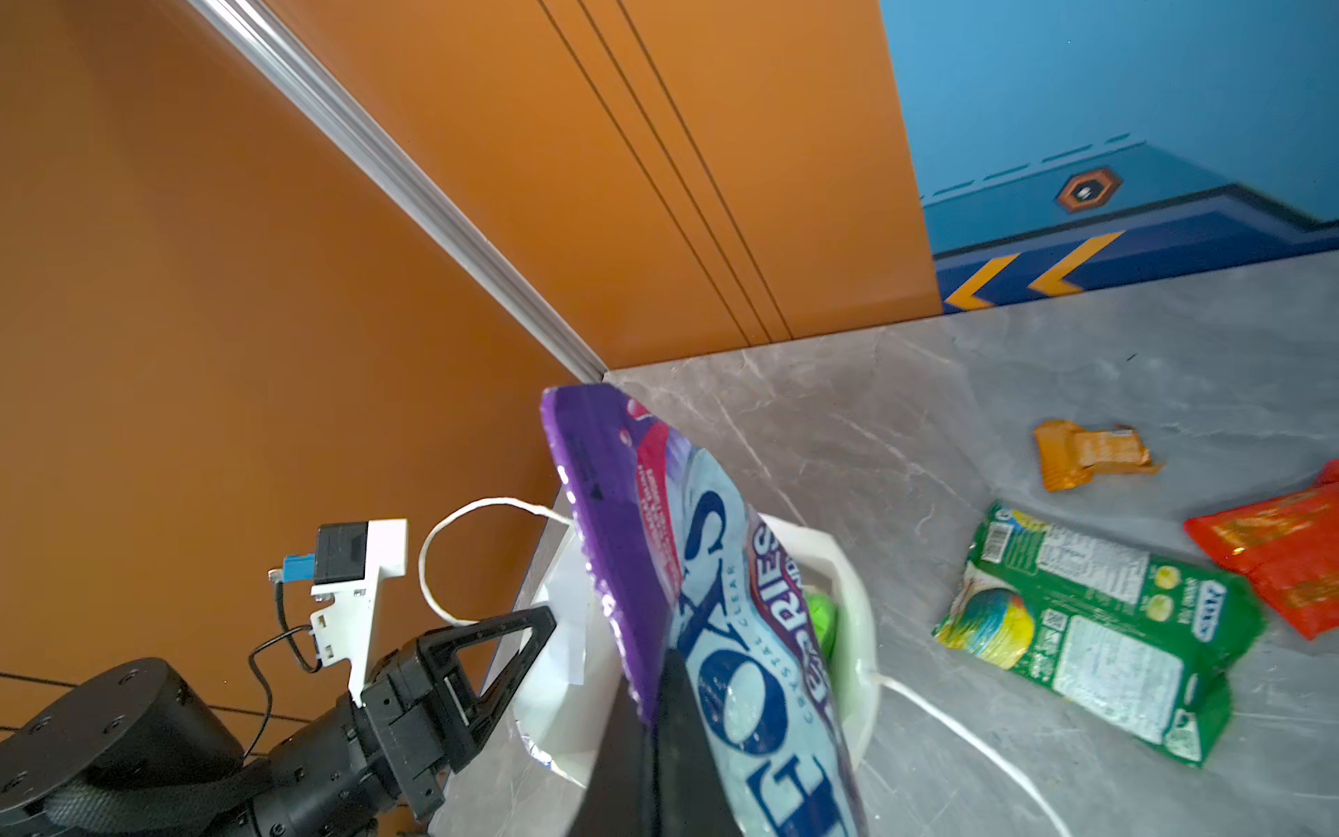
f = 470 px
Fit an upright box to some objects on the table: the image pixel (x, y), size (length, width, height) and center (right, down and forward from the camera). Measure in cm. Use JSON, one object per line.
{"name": "orange wrapped snack", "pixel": [1071, 454], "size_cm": [7.4, 6.2, 1.8], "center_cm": [37.9, 2.6, 44.3]}

